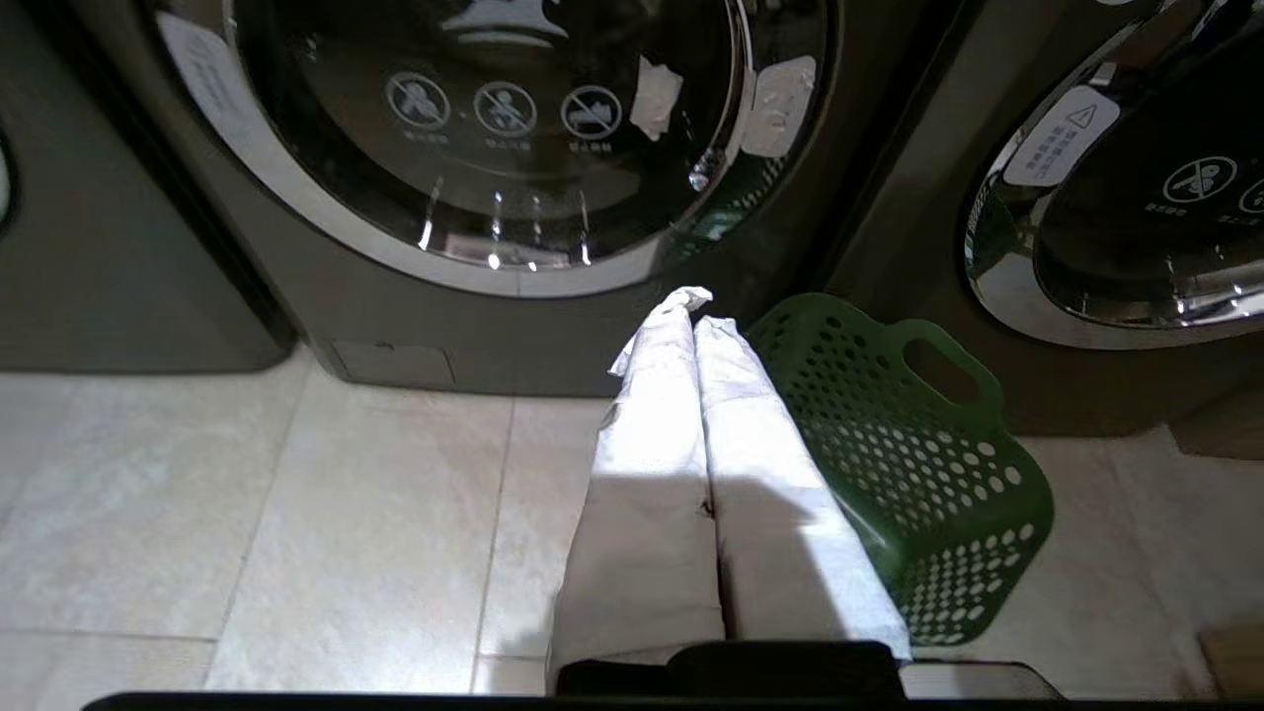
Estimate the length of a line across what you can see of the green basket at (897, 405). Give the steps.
True size ≈ 37.2 cm
Edges: (840, 300), (1004, 600)
Apparent size = √((1004 - 840)² + (600 - 300)²) = 342 px
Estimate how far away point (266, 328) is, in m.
0.927
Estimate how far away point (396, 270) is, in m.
0.743
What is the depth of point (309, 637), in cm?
82.4
